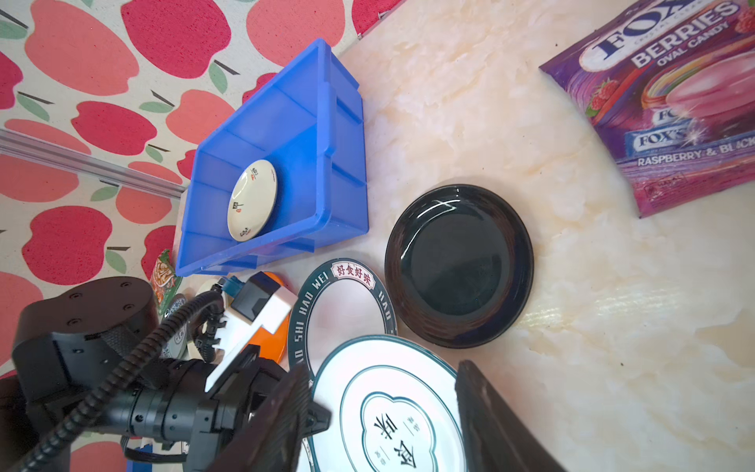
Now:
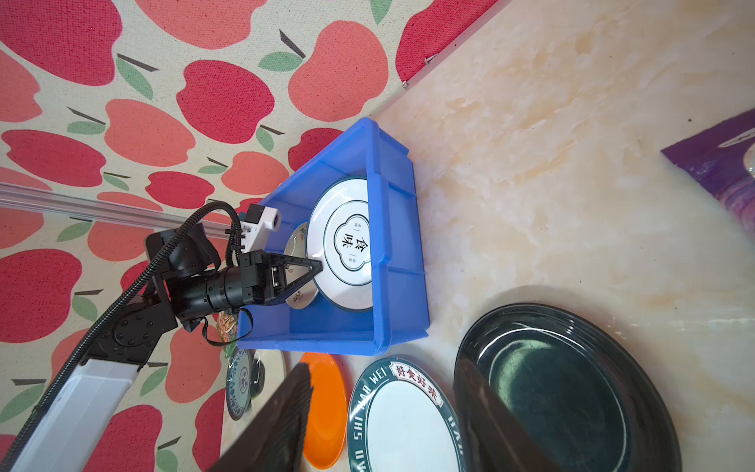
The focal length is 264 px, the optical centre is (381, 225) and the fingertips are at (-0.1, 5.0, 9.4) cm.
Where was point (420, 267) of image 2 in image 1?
[363, 180]
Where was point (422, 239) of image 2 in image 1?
[366, 160]
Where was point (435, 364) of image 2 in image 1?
[371, 260]
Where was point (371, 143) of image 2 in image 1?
[322, 59]
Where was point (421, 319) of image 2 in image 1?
[360, 220]
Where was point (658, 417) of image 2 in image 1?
[525, 247]
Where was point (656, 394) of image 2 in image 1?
[526, 233]
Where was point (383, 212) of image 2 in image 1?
[330, 112]
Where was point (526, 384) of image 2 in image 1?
[441, 251]
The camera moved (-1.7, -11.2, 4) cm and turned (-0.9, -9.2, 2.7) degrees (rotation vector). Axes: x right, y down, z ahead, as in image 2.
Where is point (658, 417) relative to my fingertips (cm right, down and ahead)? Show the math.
In image 1: (525, 247)
Lens distortion: small
Without the rotation = (525, 247) rotated by (0.9, 9.2, -2.7) degrees = (587, 236)
Shift in y = 236 - 417 = -181 px
Pixels from centre = 236 - 225 = 11 px
Depth = (focal length · move down - pixels from centre · move ahead) / shift = (264 · (-11.2) - 11 · 4) / (-181) = (-2956.8 - 44) / (-181) = -3000.8 / (-181) = 16.6 cm
Right of the camera ≈ 17.4 cm
Down from the camera ≈ 11.3 cm
Offset = (right, down, depth) - fingertips = (17.4, 11.3, 16.6) - (-0.1, 5.0, 9.4) = (17.5, 6.3, 7.2) cm
If I closed now, would that point be between the fingertips? no
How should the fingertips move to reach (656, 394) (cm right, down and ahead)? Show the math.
In image 1: (526, 233)
Lens distortion: small
Without the rotation = (526, 233) rotated by (0.9, 9.2, -2.7) degrees = (587, 221)
Shift in y = 221 - 394 = -173 px
Pixels from centre = 221 - 225 = -4 px
Depth = (focal length · move down - pixels from centre · move ahead) / shift = (264 · (-11.2) - (-4) · 4) / (-173) = (-2956.8 - (-16)) / (-173) = -2940.8 / (-173) = 17.0 cm
Right of the camera ≈ 17.7 cm
Down from the camera ≈ 10.2 cm
Offset = (right, down, depth) - fingertips = (17.7, 10.2, 17.0) - (-0.1, 5.0, 9.4) = (17.8, 5.2, 7.6) cm
If I closed now, would that point be between the fingertips? no
